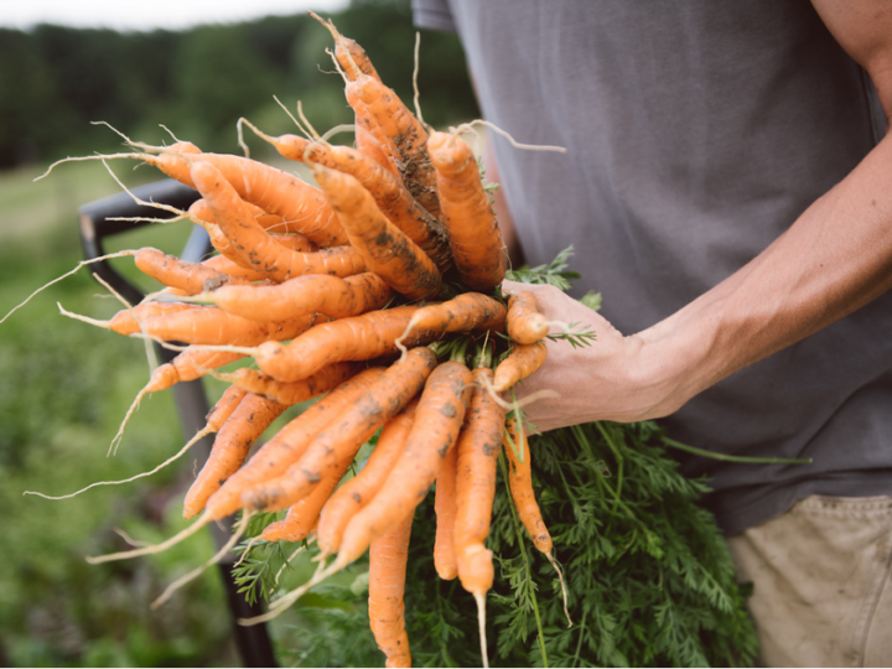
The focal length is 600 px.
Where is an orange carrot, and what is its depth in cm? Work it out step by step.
Pixel: (477, 485)
Opposite edges: (470, 591), (485, 368)
Apparent span = sqrt((485 - 470)^2 + (591 - 368)^2) = 224 px
Real span ≈ 14.0 cm
Distance from the camera = focal length * real span / apparent span = 600 * 14.0 / 224 = 37.5 cm
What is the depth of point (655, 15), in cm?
48.7
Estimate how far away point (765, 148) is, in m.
0.501
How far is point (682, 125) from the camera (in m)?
0.514
